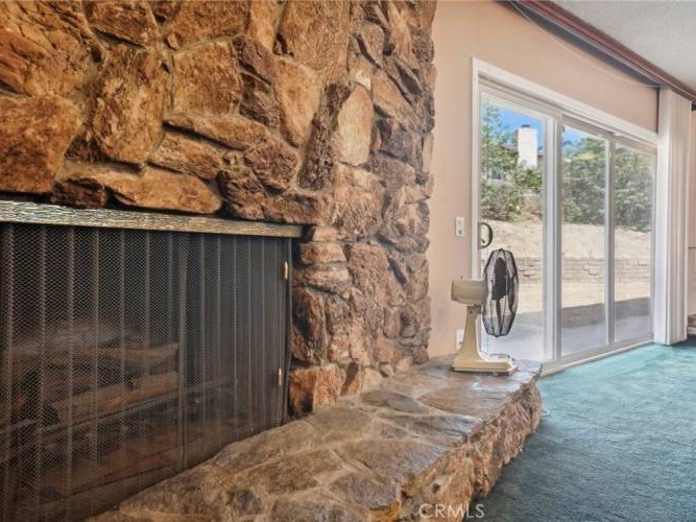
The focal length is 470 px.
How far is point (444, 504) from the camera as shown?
1.47 metres

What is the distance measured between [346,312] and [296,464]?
673mm

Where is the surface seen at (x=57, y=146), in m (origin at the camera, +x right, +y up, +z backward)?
(-0.65, 0.26, -1.04)

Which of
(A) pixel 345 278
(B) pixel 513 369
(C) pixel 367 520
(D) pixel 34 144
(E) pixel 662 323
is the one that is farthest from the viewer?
(E) pixel 662 323

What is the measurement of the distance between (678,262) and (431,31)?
377 centimetres

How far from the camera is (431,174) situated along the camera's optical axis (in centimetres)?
258

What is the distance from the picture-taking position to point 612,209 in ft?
13.5

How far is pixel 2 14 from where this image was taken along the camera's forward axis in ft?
3.12

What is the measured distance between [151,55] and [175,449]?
1117 mm

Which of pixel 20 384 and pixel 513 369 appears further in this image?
pixel 513 369

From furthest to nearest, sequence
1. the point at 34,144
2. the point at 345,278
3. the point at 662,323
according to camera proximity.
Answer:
1. the point at 662,323
2. the point at 345,278
3. the point at 34,144

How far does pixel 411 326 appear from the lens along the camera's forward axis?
2.34 meters

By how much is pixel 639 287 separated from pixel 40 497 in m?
4.98

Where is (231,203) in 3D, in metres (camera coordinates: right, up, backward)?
(-0.37, 0.18, -1.45)

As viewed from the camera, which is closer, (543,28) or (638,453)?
(638,453)

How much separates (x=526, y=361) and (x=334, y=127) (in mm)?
1731

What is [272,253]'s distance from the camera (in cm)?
172

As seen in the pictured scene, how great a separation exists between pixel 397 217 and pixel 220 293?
103 cm

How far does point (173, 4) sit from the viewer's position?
124 cm

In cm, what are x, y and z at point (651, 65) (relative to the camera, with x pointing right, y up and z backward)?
(265, 171, -408)

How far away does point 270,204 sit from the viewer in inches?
62.6

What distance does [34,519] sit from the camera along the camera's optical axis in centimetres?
111
